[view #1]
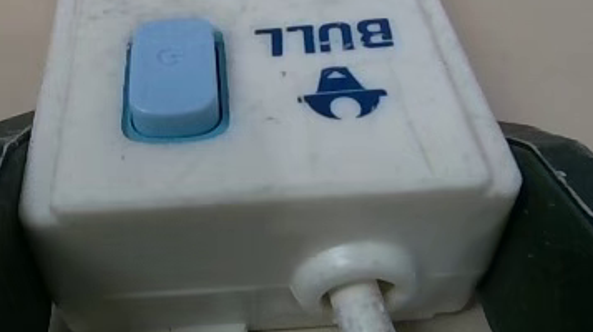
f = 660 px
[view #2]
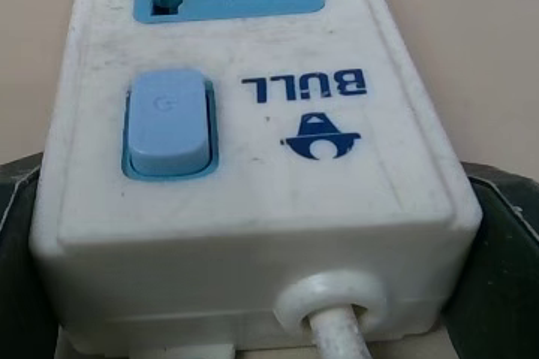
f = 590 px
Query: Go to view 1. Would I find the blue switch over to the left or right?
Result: left
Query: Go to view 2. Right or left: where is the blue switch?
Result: left
